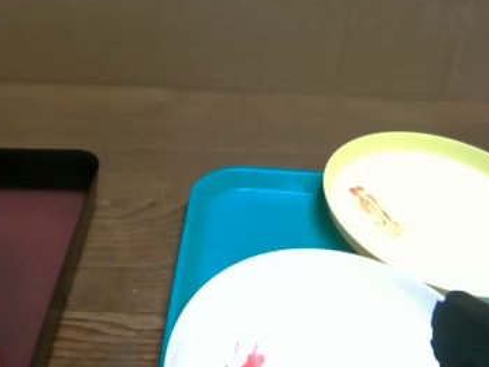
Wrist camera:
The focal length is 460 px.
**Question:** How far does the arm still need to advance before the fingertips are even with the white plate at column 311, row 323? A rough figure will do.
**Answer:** 14 cm

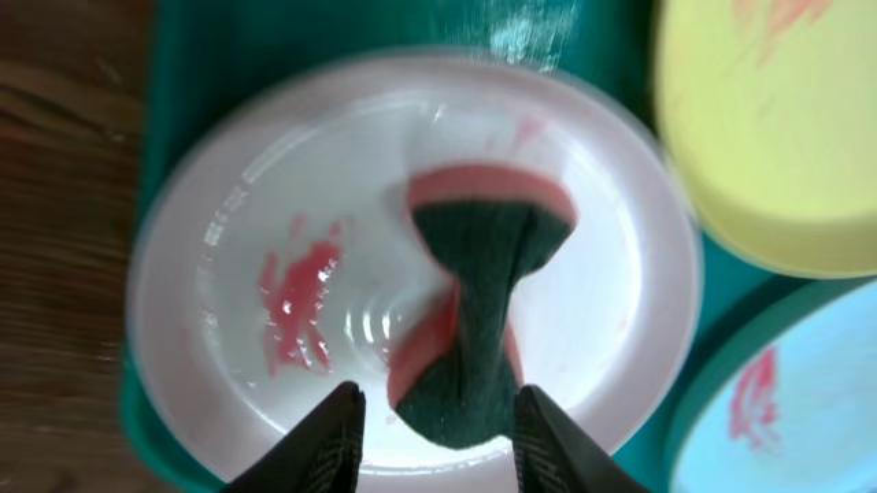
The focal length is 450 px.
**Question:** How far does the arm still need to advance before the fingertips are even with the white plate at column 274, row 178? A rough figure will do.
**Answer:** 6 cm

